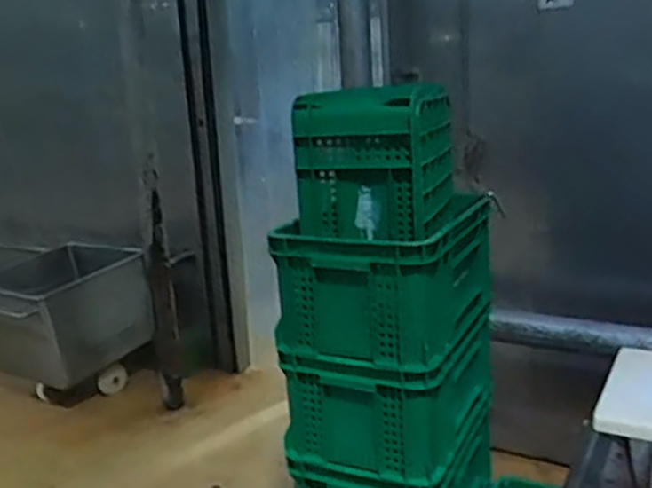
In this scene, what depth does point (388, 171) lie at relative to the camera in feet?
4.65

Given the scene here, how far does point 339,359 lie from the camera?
1461 millimetres

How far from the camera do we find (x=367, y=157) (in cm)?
144.2

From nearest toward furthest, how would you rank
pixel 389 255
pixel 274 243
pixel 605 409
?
pixel 605 409
pixel 389 255
pixel 274 243

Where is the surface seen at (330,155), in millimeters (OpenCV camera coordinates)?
(10, -189, 1470)

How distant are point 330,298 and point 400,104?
1.377 feet

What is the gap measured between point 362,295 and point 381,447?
1.086 ft

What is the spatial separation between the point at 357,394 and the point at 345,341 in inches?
4.56

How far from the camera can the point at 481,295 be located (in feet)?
5.31

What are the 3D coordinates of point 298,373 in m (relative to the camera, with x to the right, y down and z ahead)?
(-0.059, 0.285, 1.507)

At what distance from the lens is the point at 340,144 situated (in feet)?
4.79

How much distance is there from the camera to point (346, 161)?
146.1 cm

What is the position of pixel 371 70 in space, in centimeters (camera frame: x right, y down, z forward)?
(18.7, -71.1, 281.7)

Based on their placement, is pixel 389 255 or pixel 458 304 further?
pixel 458 304

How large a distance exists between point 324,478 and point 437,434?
0.886 ft

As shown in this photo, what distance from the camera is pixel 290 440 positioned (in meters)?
1.56

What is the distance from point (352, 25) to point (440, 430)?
186.4 centimetres

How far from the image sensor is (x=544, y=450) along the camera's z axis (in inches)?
107.51

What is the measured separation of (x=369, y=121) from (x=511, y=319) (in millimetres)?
1312

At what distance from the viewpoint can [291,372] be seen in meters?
1.52

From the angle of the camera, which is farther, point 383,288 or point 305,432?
point 305,432

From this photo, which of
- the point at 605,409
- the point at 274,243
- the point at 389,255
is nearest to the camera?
the point at 605,409
